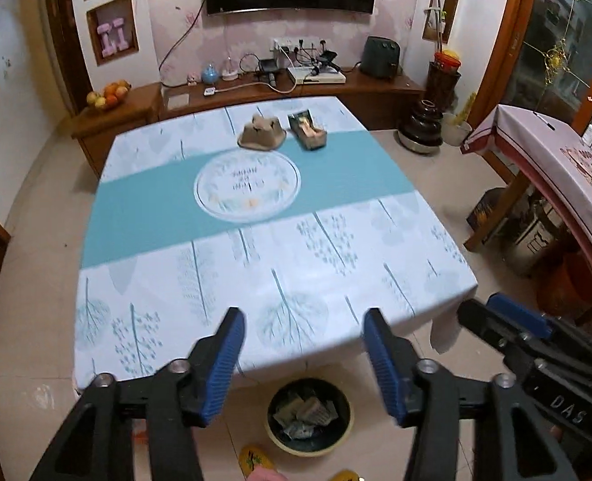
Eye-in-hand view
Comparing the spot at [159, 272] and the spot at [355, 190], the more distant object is the spot at [355, 190].
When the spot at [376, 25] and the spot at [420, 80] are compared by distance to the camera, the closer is the spot at [376, 25].
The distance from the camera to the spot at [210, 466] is 0.68 meters.
